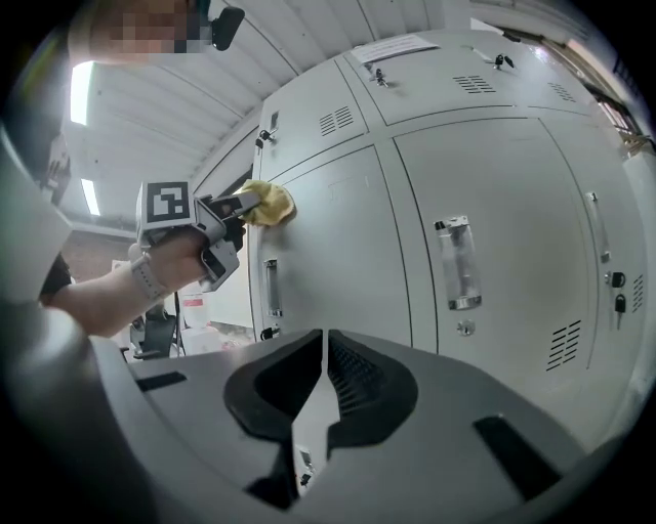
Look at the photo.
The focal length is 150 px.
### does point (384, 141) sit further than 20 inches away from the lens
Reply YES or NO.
NO

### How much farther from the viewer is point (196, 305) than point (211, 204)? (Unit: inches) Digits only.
33.4

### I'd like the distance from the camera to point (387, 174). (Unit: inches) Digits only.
7.7

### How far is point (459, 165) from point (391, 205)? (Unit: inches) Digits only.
4.4

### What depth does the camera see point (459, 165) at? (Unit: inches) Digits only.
5.9

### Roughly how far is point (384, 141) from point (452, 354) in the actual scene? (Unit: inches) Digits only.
12.2

